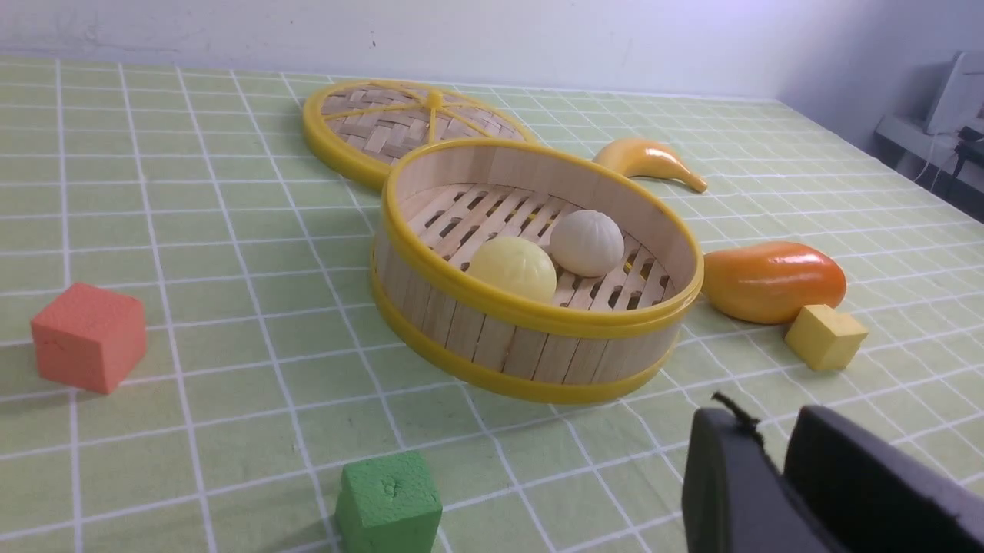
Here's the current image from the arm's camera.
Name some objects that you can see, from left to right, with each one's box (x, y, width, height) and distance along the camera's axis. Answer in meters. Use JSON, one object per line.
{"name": "red cube", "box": [31, 283, 116, 111], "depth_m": 0.323}
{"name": "bamboo steamer lid", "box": [303, 80, 233, 110], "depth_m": 0.601}
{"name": "green cube", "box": [335, 452, 108, 101], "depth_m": 0.293}
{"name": "bamboo steamer basket", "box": [371, 138, 332, 266], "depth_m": 0.393}
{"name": "white toy", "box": [549, 210, 75, 67], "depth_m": 0.478}
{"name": "yellow toy banana", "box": [593, 137, 114, 57], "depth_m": 0.646}
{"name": "orange toy bread", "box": [702, 241, 144, 83], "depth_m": 0.509}
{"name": "yellow cube", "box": [785, 305, 84, 66], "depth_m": 0.499}

